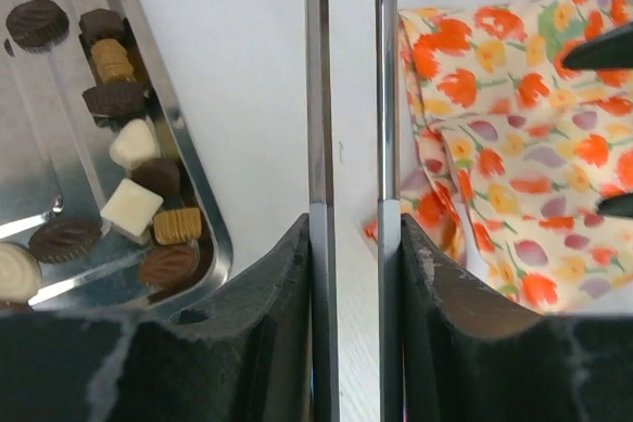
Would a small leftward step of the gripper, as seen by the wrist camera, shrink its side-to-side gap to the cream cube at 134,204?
yes
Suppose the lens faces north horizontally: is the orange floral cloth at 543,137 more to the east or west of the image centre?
east
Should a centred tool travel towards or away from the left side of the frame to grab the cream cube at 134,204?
towards
